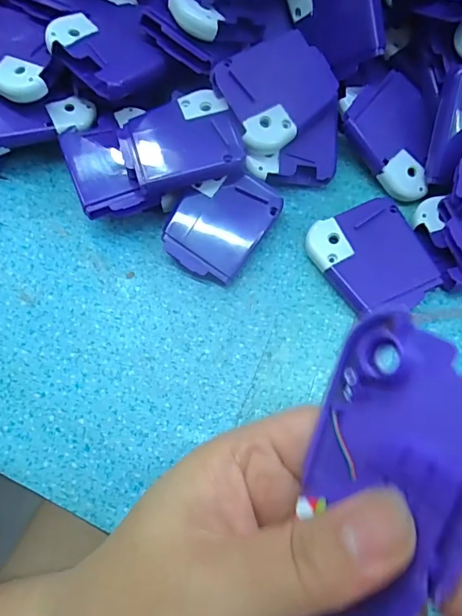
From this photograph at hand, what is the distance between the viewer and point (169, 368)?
0.774 feet

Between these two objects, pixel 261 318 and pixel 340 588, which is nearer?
pixel 340 588

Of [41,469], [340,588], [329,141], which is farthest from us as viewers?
[329,141]

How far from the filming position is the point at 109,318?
0.24 metres

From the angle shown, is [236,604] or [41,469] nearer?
[236,604]

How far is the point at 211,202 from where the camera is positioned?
24.2 centimetres

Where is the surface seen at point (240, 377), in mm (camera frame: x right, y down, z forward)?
(5, 36, 232)

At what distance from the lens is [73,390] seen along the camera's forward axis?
0.23m

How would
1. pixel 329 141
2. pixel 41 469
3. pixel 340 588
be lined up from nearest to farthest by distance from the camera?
pixel 340 588 < pixel 41 469 < pixel 329 141

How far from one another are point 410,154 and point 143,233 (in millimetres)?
154

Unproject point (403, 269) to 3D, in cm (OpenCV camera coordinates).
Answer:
(8.8, -2.0, 23.1)

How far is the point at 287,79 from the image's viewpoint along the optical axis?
0.24 meters

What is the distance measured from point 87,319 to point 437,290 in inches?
7.41

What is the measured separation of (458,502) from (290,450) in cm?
4.7

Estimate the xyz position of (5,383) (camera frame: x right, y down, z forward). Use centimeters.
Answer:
(-11.8, 3.9, 23.7)

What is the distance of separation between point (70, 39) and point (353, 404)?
22.2 cm

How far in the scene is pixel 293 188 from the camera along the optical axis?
26.3 centimetres

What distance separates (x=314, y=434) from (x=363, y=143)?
0.17 meters

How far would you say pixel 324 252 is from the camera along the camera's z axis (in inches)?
9.34

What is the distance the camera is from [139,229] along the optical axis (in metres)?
0.26

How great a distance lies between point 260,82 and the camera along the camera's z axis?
234 mm

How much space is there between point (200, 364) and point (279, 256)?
0.243ft
